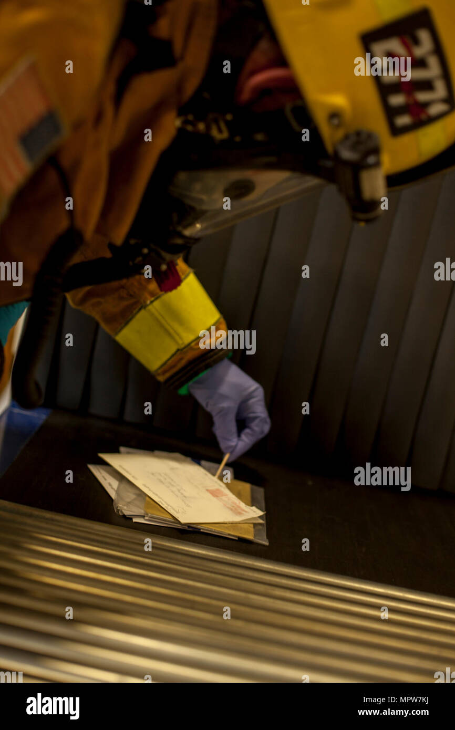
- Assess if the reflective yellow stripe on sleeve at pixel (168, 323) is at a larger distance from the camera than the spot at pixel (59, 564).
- Yes
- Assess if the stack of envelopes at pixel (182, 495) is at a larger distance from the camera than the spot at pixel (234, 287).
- No
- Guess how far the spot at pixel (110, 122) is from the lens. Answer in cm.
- About 79.5 cm.
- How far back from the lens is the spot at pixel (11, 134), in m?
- The camera is 0.745 m from the spot at pixel (11, 134).
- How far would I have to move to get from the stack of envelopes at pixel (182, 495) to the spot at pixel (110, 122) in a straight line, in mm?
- Roughly 584 mm.
